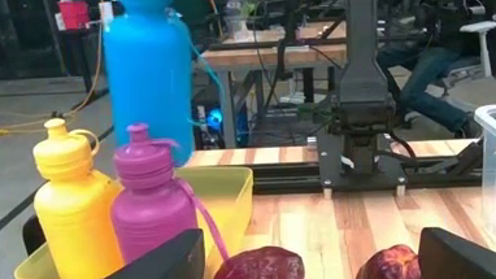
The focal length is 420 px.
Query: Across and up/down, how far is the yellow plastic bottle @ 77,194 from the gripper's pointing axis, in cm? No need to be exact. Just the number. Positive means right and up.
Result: -19, -10
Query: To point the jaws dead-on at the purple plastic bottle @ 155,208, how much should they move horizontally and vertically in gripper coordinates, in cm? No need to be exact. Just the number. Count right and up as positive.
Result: -12, -10
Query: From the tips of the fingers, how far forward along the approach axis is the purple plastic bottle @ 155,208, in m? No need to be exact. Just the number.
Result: 0.22
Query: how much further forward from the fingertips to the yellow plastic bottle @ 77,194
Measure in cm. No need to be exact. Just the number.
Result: 25
